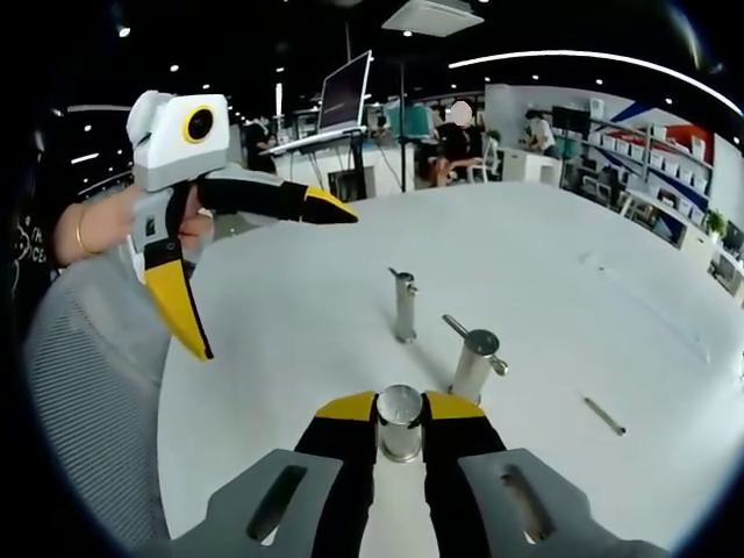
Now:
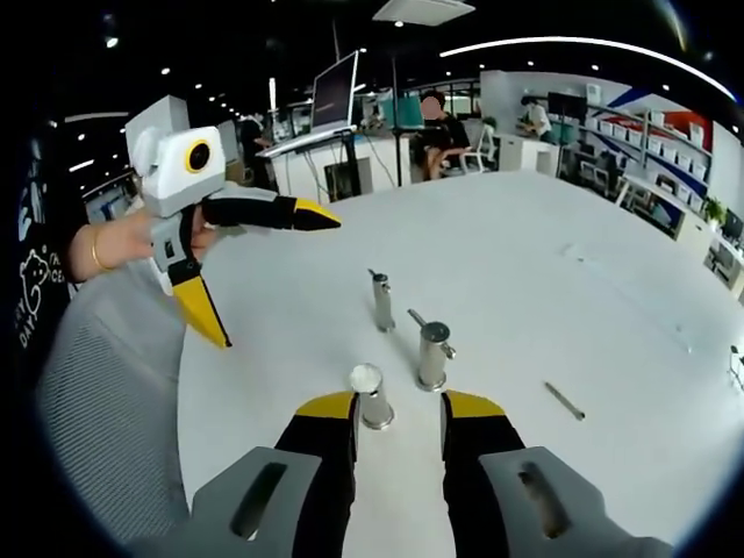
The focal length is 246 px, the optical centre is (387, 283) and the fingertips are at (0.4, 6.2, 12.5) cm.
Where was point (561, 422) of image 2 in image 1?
[601, 438]
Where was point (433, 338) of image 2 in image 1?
[479, 350]
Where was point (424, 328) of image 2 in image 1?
[468, 337]
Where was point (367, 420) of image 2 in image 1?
[390, 451]
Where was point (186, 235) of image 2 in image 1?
[175, 217]
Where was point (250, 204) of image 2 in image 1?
[254, 187]
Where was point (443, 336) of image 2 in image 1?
[492, 348]
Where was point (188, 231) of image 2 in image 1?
[180, 214]
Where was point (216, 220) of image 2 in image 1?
[213, 204]
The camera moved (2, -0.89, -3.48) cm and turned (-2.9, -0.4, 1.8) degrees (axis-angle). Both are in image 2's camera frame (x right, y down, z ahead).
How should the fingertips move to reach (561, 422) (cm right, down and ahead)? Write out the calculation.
In image 1: (601, 438)
Lens distortion: too large to triangulate
Estimated depth: about 14.0 cm
Right of the camera: about 14.3 cm
Down from the camera: about 11.5 cm
From the fingertips = (right, down, depth) - fingertips = (14.3, 11.5, 14.0) - (0.4, 6.2, 12.5) = (13.9, 5.3, 1.5) cm
Would closing now pinch that exact spot? no
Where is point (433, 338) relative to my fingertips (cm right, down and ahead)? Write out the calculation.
In image 1: (479, 350)
Lens distortion: too large to triangulate
Estimated depth: about 15.2 cm
Right of the camera = (x - centre x) * depth / focal length = (433 - 387) * 15.2 / 246 = 2.8 cm
Down from the camera = (y - centre y) * depth / focal length = (338 - 283) * 15.2 / 246 = 3.4 cm
From the fingertips = (right, down, depth) - fingertips = (2.8, 3.4, 15.2) - (0.4, 6.2, 12.5) = (2.4, -2.8, 2.7) cm
Would closing now pinch that exact spot? no
